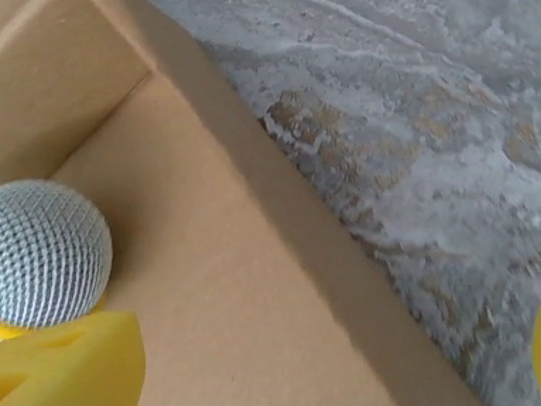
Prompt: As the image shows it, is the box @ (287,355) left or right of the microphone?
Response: Right.

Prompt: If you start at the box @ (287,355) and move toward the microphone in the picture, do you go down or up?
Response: Up.

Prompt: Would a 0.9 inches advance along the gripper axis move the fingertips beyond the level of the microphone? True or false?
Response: False.

